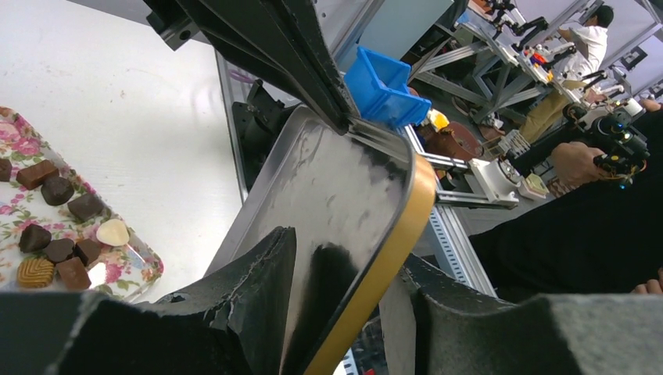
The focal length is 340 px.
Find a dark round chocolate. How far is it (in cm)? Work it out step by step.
Position in the image: (56, 187)
Endpoints: (46, 180), (67, 201)
Span in pixels = √((67 - 46)² + (201 - 180)²) = 30 px
Physical span ≈ 3.2 cm
Depth = focal length · physical span / span in pixels = 340 · 3.2 / 30 = 36.3 cm
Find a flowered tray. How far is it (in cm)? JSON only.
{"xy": [127, 269], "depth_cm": 40.0}
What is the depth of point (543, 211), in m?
0.978
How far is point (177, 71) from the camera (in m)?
0.628
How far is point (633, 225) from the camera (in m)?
0.813
